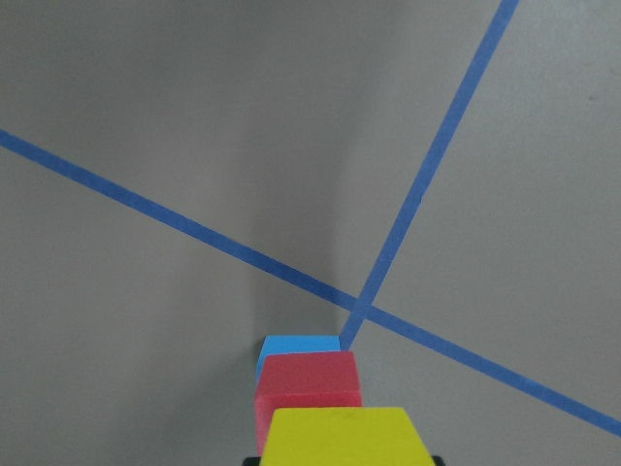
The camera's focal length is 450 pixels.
Prompt: Taking depth into account, what's the distance between the point at column 361, row 256 and the yellow block at column 344, row 437 in centimeters?
Response: 16.3 centimeters

Prompt: Taking depth into account, what's the distance between the point at column 78, row 228 and the point at column 515, row 195 in centimeters?
Response: 28.8 centimeters

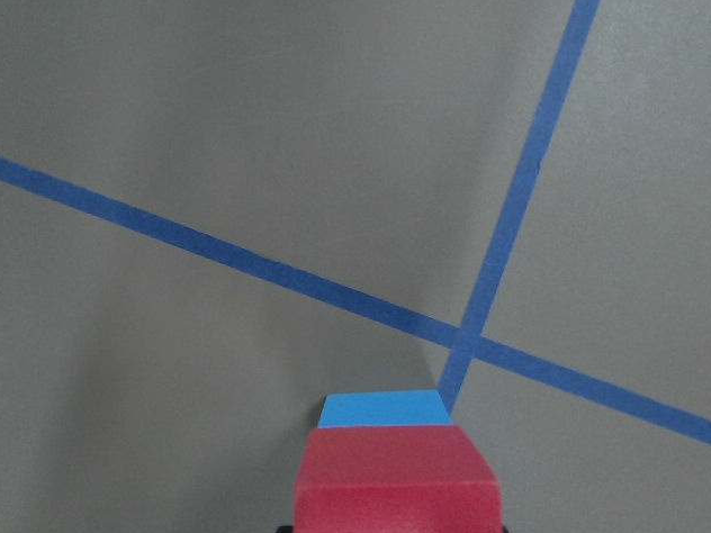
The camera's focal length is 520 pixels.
Prompt: Taking depth into account, what's the distance between the red block at column 398, row 482 and the blue block at column 385, row 409 in centimeters?
Response: 8.0 centimeters

Prompt: Taking depth into account, what's the distance between the point at column 26, row 350 and the point at column 147, row 217 in centimeters?
Response: 8.3 centimeters

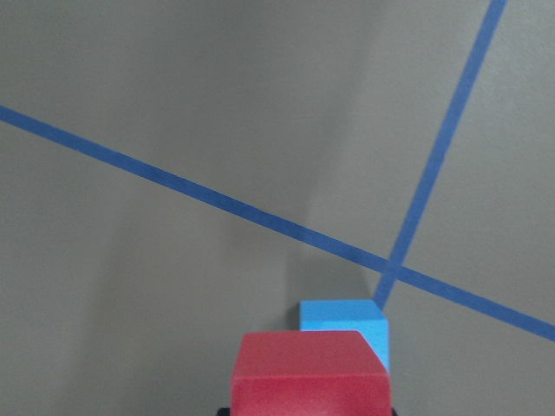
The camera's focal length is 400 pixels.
Prompt: Taking depth into account, what's the distance between the tape crossing at column 391, row 269 and the point at column 214, row 70 in centimeters?
Response: 18.3 centimeters

Prompt: Taking depth into account, what's the distance between the point at column 265, row 316 and the point at column 168, row 222 in centimeters?
Response: 9.4 centimeters

